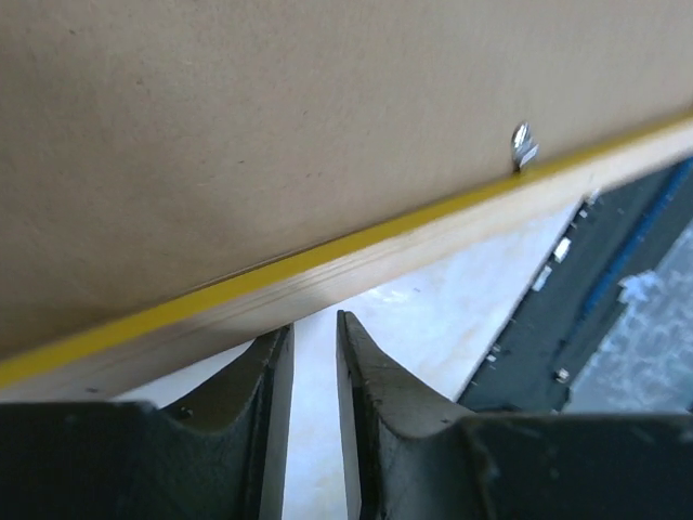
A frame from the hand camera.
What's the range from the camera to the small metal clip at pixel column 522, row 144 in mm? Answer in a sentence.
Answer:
The small metal clip at pixel column 522, row 144 sits about 175mm away.
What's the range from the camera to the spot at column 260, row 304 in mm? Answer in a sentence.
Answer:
The spot at column 260, row 304 sits about 135mm away.
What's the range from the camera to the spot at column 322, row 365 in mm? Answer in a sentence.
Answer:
The spot at column 322, row 365 sits about 173mm away.
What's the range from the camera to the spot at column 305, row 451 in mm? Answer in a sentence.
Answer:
The spot at column 305, row 451 sits about 195mm away.
